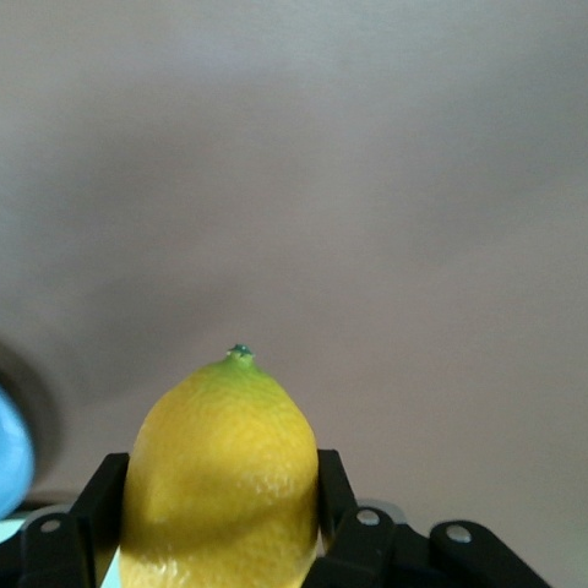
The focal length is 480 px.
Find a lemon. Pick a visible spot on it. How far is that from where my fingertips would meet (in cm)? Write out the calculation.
Where the fingertips would meet: pixel (222, 468), depth ≈ 16.4 cm
Lemon: pixel (219, 495), depth ≈ 12.9 cm
Forward = object depth - fingertip depth = 12.9 - 16.4 = -3.5 cm
Right of the fingertips ≈ 0.1 cm
Down from the fingertips ≈ -0.5 cm
Distance = √(forward² + right² + down²) = √((-3.5)² + 0.1² + (-0.5)²) = 3.5 cm
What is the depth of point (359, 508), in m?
0.116
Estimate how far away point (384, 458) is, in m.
0.421
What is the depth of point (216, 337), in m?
0.362
